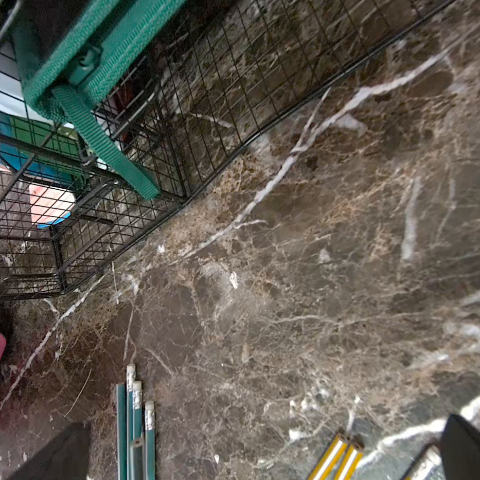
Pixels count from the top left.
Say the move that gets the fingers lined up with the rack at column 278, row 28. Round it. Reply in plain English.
It needs 2 centimeters to the right and 12 centimeters up.

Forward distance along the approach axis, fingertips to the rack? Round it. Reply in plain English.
Around 21 centimeters forward.

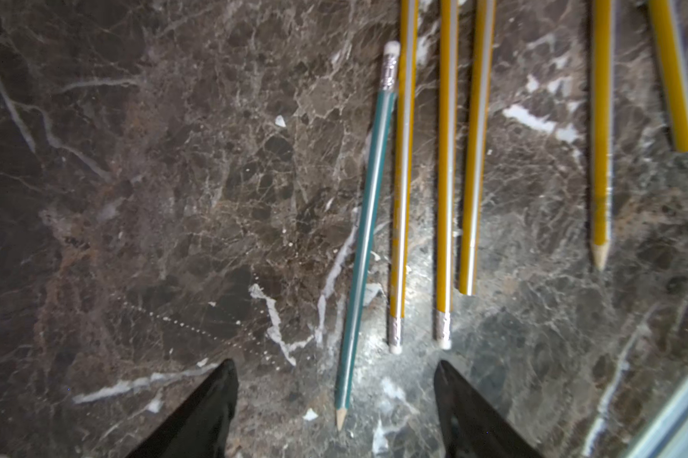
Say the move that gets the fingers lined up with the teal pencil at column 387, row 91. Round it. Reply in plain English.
It needs 2 centimeters to the right and 9 centimeters up.

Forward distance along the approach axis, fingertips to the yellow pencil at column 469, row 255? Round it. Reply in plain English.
Around 5 centimeters forward.

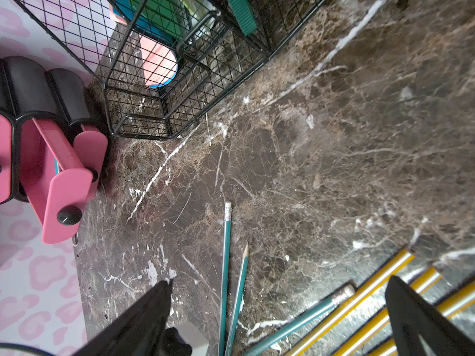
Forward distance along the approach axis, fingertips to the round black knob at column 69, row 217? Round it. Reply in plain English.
Around 20 centimeters forward.

